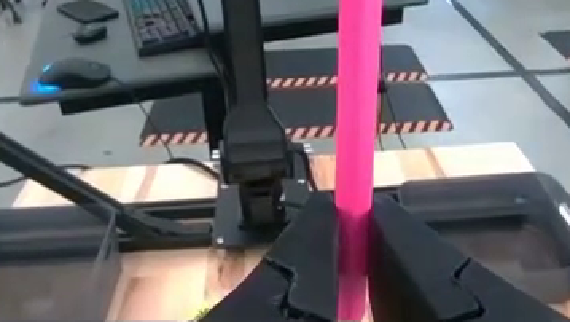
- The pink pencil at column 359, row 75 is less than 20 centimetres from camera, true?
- yes
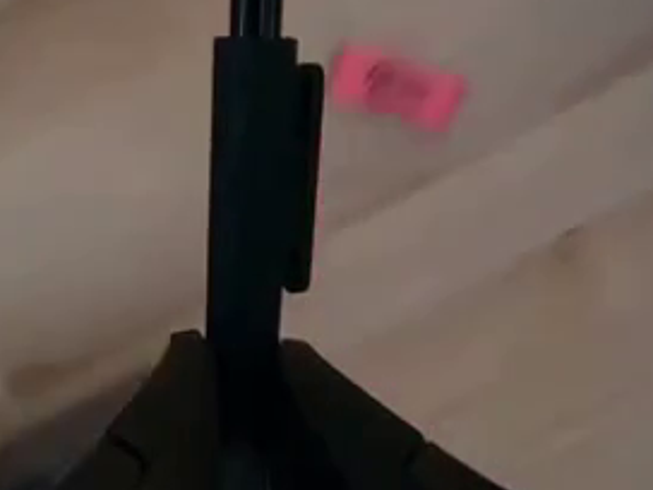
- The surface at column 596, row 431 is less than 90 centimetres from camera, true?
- yes
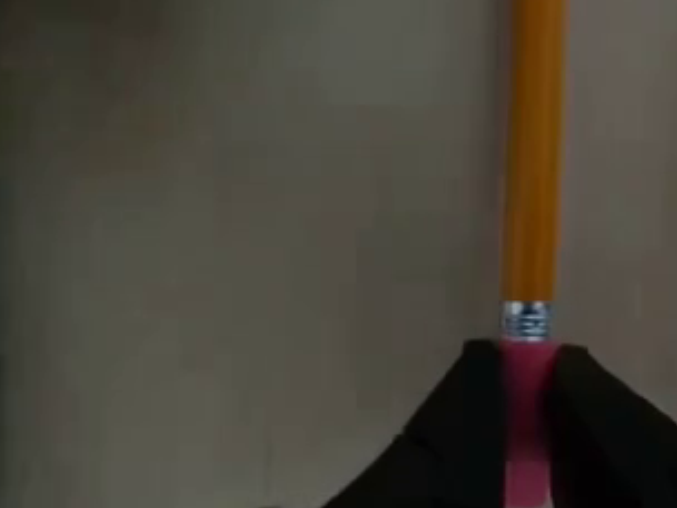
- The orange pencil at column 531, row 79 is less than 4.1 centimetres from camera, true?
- no
